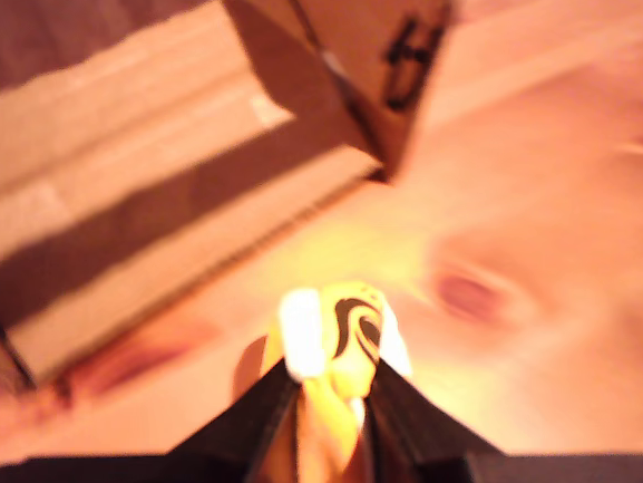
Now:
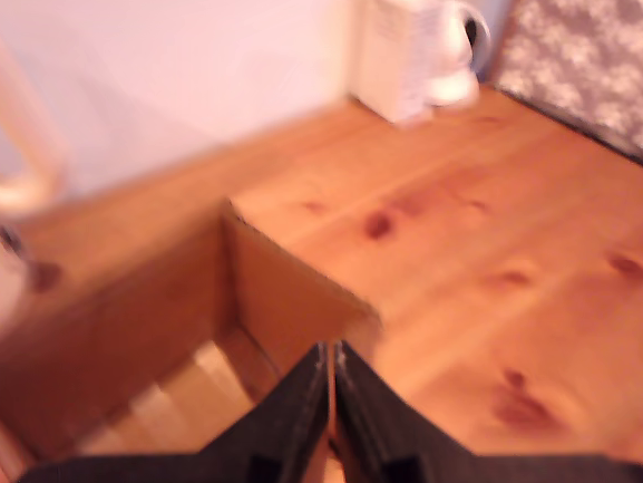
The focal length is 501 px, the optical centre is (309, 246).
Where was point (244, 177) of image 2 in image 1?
out of view
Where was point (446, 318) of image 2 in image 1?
[509, 24]
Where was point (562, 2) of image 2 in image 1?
out of view
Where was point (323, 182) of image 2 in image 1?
out of view
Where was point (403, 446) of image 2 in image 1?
on the gripper
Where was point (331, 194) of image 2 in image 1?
out of view
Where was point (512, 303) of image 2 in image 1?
[605, 24]
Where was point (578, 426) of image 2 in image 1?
out of view
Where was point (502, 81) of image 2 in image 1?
out of view
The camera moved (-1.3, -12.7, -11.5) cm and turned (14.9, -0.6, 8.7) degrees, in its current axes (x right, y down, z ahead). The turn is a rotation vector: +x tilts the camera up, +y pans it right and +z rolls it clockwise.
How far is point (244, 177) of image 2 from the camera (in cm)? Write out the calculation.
Same point in image 1: out of view, so can't triangulate
Depth ≈ 56.5 cm
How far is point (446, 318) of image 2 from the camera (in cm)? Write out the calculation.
Same point in image 1: (509, 24)
Lens distortion: small
Without the rotation = (509, 24) rotated by (-14.9, 0.6, -8.7) degrees = (475, 141)
Parallax in y = 141 - 318 = -177 px
Pixels from centre = 141 - 246 = -105 px
Depth = (focal length × move down - pixels from centre × move ahead) / parallax = (501 × (-12.7) - (-105) × (-11.5)) / (-177) = (-6362.7 - 1207.5) / (-177) = -7570.2 / (-177) = 42.8 cm
